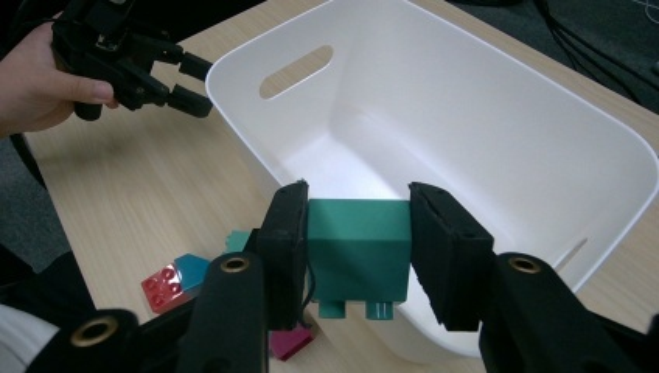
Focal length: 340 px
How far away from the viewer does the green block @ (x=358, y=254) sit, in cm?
around 9.3 cm
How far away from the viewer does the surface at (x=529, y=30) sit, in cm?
around 148.8 cm
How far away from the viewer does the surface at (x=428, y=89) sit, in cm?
around 31.2 cm
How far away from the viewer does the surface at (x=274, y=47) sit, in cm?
around 27.4 cm
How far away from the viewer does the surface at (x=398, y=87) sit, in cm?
around 33.8 cm
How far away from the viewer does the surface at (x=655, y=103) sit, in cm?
around 124.5 cm
